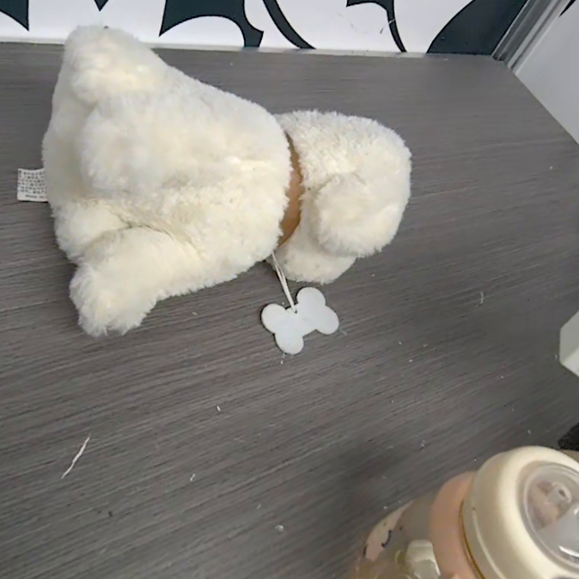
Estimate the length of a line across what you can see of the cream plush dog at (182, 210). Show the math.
Real size ≈ 20.1 cm
Opposite edges: (42, 161), (346, 268)
Size in the image = √((346 - 42)² + (268 - 161)²) = 322 px
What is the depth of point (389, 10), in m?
0.691
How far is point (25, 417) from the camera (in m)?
0.298
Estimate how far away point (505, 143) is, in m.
0.655
